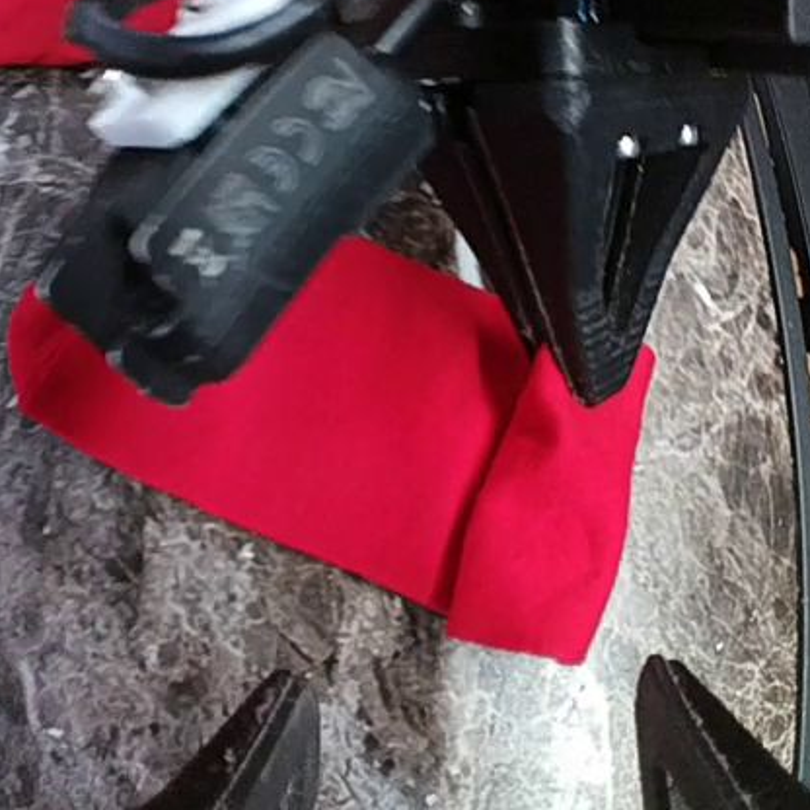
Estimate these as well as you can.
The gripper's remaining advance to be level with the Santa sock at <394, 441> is 7 centimeters.
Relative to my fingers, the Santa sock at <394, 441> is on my left.
